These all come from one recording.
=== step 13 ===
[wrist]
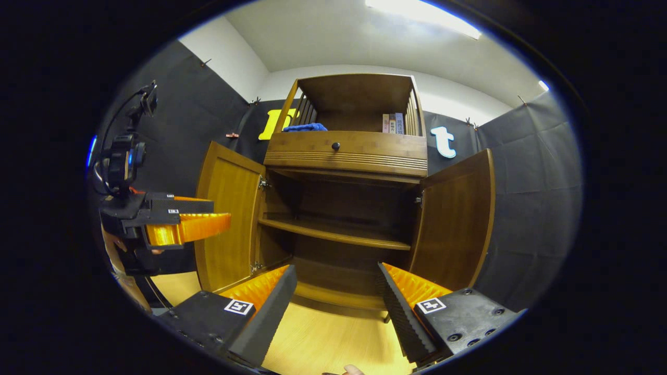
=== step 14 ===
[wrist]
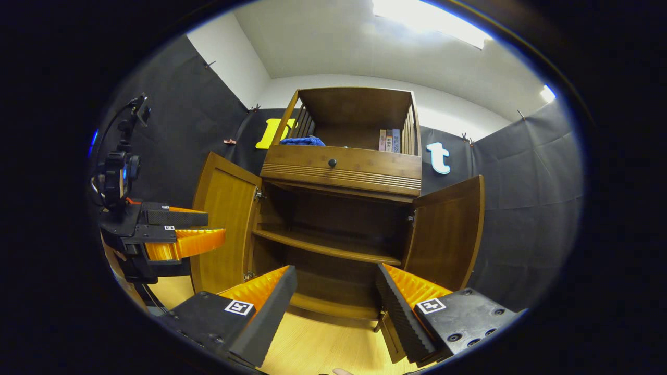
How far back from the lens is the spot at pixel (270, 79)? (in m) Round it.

2.00 m

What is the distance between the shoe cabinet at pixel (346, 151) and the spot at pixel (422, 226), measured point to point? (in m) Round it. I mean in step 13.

0.34 m

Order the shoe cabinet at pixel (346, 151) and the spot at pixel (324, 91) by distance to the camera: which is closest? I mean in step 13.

the shoe cabinet at pixel (346, 151)

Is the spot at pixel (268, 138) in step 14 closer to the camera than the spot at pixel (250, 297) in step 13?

no

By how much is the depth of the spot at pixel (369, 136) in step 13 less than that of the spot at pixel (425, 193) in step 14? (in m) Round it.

0.50 m

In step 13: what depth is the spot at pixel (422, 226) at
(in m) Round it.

0.40 m

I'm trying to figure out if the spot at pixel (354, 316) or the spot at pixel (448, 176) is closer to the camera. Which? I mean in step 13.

the spot at pixel (448, 176)

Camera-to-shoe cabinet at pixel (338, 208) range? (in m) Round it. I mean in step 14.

0.84 m

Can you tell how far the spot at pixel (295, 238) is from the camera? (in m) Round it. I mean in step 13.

0.88 m

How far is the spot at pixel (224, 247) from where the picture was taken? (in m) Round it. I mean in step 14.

0.41 m

